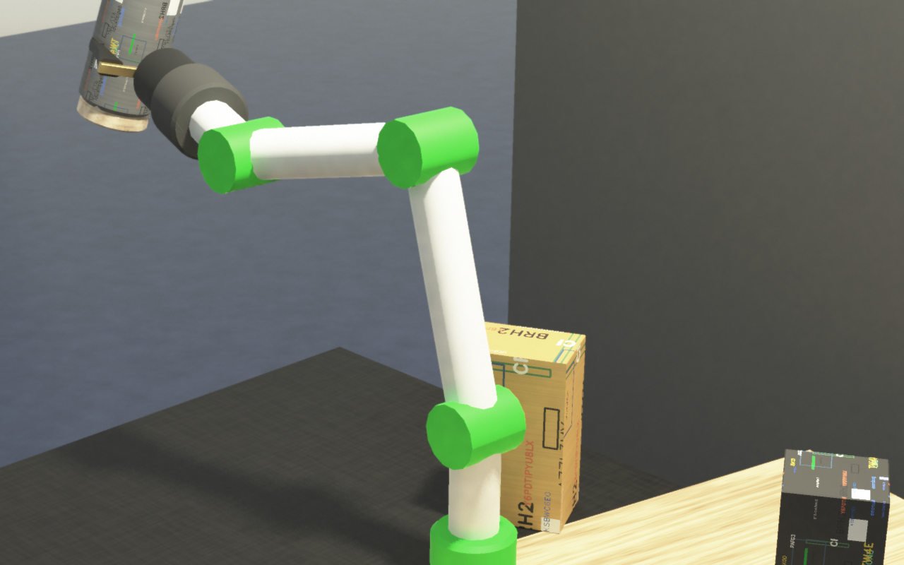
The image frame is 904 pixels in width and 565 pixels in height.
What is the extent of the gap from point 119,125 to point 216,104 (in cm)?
18.4

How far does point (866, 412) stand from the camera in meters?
1.826

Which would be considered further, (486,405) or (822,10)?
(822,10)

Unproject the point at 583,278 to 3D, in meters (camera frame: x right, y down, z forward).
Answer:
(0.146, -0.004, 2.051)

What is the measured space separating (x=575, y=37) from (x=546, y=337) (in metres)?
0.524

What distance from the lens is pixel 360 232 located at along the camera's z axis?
423.8 cm

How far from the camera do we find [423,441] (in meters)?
1.726

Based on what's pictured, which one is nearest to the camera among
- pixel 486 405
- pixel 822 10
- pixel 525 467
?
pixel 486 405

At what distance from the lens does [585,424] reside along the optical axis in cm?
210.3

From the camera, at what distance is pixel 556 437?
152.7 centimetres

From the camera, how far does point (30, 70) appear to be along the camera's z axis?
5.619 metres

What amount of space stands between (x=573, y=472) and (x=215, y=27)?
15.860 ft

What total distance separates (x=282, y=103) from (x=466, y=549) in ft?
12.925

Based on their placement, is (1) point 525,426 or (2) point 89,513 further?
(2) point 89,513

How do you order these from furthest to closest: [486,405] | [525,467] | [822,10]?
[822,10] → [525,467] → [486,405]

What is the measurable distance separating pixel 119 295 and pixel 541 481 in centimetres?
241.8

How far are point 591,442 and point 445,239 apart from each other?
2.421 ft

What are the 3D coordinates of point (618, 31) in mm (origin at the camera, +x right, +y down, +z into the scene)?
(174, -263, 1930)

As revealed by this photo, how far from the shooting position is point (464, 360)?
1.431 m

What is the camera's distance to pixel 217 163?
1.503m

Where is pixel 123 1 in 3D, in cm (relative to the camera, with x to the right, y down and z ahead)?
(-29.6, -25.4, 166.5)

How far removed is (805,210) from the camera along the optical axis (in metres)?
1.818
